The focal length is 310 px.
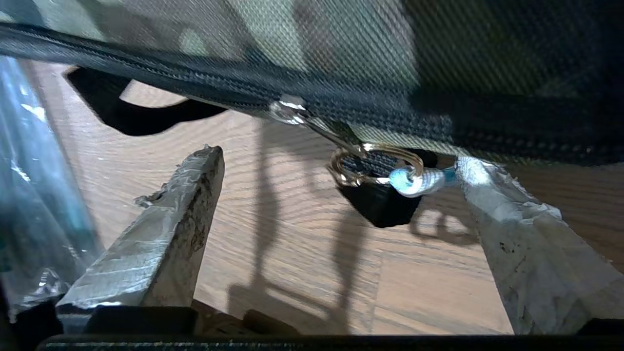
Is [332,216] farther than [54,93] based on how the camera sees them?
No

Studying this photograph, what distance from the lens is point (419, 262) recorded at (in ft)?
0.854

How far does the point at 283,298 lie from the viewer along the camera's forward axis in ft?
1.147

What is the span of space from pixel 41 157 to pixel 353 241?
0.436 meters

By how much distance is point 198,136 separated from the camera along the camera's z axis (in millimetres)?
324

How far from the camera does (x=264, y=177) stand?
11.87 inches

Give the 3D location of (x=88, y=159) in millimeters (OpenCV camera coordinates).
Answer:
(-311, -25, 433)

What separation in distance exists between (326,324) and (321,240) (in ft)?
0.340

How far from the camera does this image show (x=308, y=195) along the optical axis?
0.938 ft

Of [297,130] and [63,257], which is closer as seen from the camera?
[297,130]

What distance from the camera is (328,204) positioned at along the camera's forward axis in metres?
0.280

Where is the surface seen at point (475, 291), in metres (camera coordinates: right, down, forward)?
(0.126, 0.090, 0.247)

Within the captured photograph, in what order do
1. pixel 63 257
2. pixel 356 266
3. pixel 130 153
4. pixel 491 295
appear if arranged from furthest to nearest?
1. pixel 63 257
2. pixel 130 153
3. pixel 356 266
4. pixel 491 295

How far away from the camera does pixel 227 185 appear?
12.92 inches

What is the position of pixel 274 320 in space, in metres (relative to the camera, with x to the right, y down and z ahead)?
(-0.046, 0.168, 0.369)

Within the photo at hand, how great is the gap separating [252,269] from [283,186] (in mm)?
120

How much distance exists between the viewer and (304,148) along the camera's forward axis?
271 millimetres

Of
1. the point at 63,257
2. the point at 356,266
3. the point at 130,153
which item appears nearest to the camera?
the point at 356,266

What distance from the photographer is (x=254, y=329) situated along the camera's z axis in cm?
37.8

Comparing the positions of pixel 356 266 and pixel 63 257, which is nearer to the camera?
pixel 356 266

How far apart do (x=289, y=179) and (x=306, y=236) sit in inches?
2.32

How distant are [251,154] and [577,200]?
249 mm

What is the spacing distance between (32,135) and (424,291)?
0.513 meters
